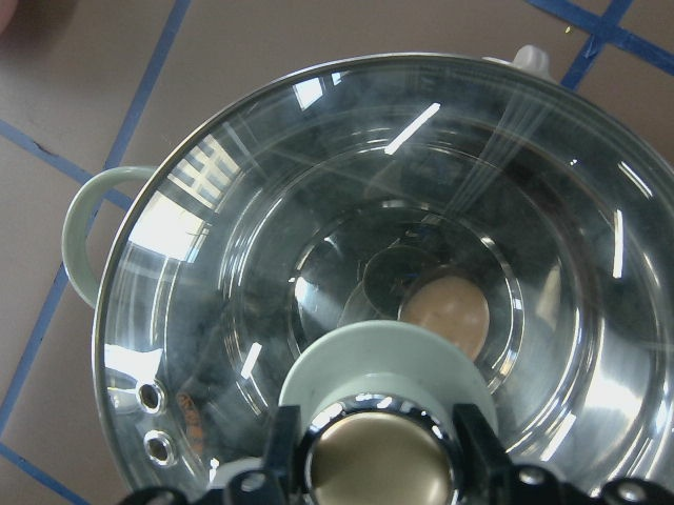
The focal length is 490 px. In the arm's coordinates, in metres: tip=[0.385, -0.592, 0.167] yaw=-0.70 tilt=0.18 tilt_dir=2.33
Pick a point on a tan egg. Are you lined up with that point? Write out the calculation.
Tan egg: at (450, 307)
Going straight down, the gripper lands at: (376, 432)
Gap right in the image ≈ 0.028 m
Gap up in the image ≈ 0.020 m
Image right, in the arm's axes = (cos(yaw), sin(yaw)) = (cos(-0.70), sin(-0.70)) = (0.765, -0.644)
Image up, in the arm's axes = (-sin(yaw), cos(yaw)) = (0.644, 0.765)
Move = gap right * image right + gap up * image up = 0.028 * (0.765, -0.644) + 0.020 * (0.644, 0.765) = (0.034, -0.003) m
Target = tip + move = (0.385, -0.592) + (0.034, -0.003) = (0.419, -0.595) m
Distance to move = sqrt(0.034^2 + (-0.003)^2) = 0.034 m
Lined up (within 0.02 m)? 0.034 >= 0.02, so no
